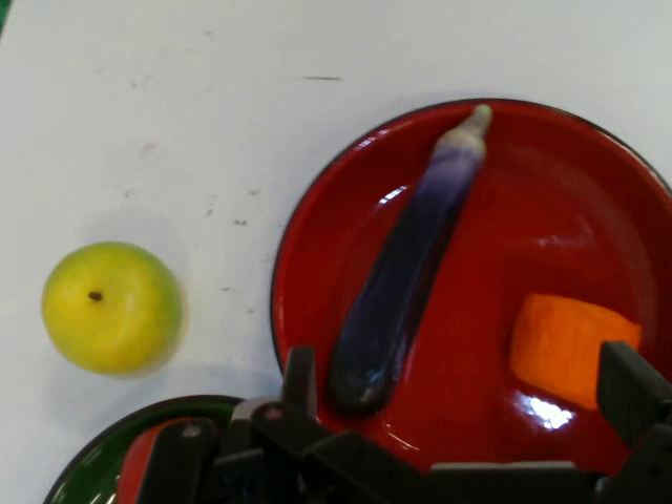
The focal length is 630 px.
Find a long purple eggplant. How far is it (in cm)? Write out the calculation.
Position in the image: (404, 277)
Endpoints: (347, 412), (458, 124)
Apparent span = √((458 − 347)² + (412 − 124)²) = 309 px
Real span ≈ 18.7 cm
Distance from the camera = focal length × real span / apparent span = 630 × 18.7 / 309 = 38.1 cm
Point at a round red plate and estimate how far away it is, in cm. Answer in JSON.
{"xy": [588, 179], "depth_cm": 39.1}
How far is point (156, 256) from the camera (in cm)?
45.6
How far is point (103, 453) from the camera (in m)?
0.383
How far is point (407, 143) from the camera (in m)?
0.412
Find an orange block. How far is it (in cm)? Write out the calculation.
Position in the image: (572, 348)
Endpoints: (551, 394), (589, 304)
Apparent span = √((589 − 551)² + (394 − 304)²) = 98 px
Real span ≈ 4.9 cm
Distance from the camera = focal length × real span / apparent span = 630 × 4.9 / 98 = 31.5 cm
